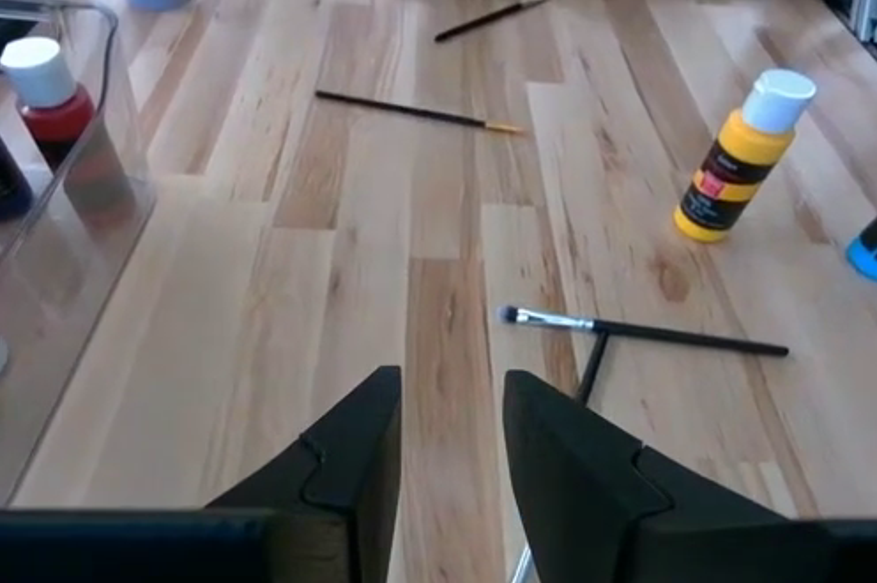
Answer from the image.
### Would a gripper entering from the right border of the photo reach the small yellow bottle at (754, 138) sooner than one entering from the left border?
Yes

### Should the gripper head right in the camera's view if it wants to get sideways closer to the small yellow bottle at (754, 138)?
Yes

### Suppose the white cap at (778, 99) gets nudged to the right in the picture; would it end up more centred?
No

